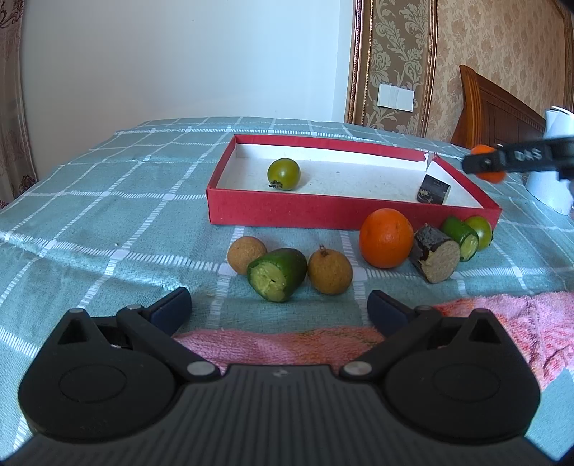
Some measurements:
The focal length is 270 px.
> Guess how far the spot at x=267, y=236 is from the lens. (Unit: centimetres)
21.6 centimetres.
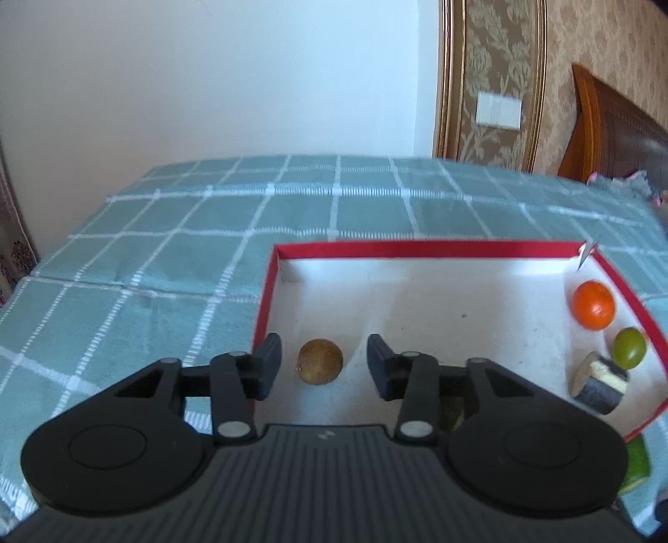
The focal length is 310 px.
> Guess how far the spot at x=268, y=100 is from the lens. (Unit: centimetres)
64.7 centimetres.
